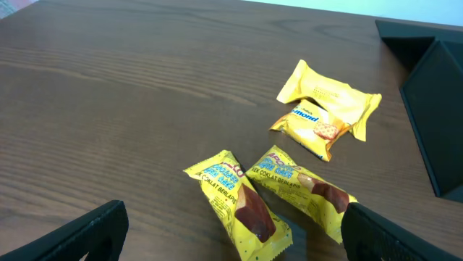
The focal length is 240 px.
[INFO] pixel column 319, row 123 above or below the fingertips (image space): Above.
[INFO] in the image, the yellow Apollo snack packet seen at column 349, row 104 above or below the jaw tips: Above.
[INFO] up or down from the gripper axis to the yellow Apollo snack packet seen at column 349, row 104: Down.
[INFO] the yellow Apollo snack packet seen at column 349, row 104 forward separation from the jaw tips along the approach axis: 0.194 m.
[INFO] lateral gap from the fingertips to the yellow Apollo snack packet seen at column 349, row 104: Right by 0.139 m.
